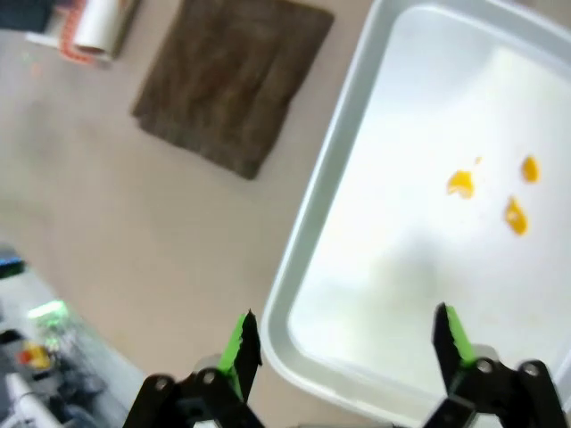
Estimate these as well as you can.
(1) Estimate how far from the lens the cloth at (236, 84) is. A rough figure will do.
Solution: 26 cm.
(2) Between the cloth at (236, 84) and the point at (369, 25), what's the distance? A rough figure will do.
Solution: 12 cm.
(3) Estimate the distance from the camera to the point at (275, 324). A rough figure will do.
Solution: 26 cm.
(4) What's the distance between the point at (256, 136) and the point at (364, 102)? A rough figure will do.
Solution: 9 cm.
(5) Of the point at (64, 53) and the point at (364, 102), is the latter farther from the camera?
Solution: Nope.
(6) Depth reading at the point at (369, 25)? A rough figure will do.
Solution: 21 cm.
